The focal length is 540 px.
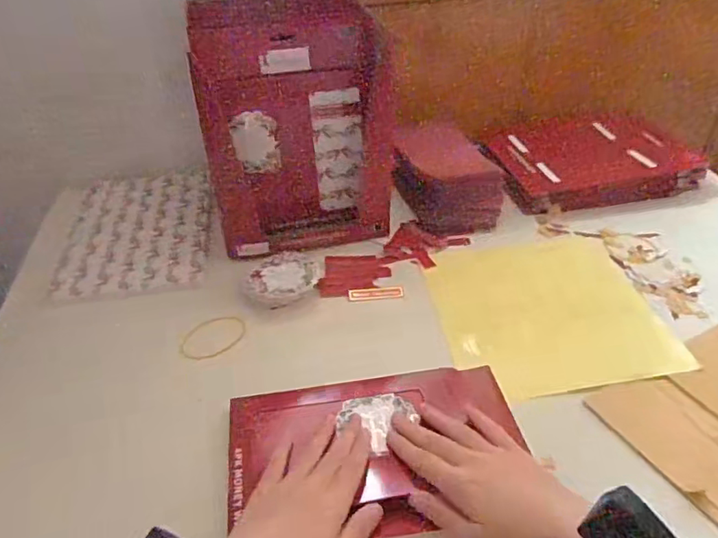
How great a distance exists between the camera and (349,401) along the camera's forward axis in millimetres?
467

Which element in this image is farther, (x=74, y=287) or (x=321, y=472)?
(x=74, y=287)

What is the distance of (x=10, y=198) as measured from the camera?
68.8 centimetres

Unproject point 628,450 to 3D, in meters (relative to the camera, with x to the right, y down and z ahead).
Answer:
(0.215, 0.145, 0.433)

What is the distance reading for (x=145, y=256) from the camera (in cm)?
65.8

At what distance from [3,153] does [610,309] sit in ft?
2.395

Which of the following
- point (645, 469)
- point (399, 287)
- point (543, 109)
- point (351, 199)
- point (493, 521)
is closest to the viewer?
point (493, 521)

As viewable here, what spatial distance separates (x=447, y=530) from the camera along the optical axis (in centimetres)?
36.9

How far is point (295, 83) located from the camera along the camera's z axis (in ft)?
2.038

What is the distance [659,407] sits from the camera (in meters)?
0.459

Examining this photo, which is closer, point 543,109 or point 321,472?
point 321,472

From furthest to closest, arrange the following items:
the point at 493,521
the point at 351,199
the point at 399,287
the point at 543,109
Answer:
the point at 543,109 → the point at 351,199 → the point at 399,287 → the point at 493,521

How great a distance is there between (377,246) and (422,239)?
5.6 cm

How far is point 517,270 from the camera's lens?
63.5cm

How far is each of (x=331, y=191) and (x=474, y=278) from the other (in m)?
0.202

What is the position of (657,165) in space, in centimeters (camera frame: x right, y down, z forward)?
(41.4, -14.3, 75.2)

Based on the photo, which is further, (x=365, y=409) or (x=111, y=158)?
(x=111, y=158)

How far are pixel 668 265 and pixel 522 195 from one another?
0.645 ft

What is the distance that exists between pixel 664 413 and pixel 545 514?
16.5 centimetres

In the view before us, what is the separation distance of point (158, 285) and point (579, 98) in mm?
614

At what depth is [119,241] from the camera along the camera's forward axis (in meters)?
0.685

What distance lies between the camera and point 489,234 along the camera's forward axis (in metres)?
0.677

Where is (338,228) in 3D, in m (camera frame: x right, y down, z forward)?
(-0.025, -0.050, 0.671)
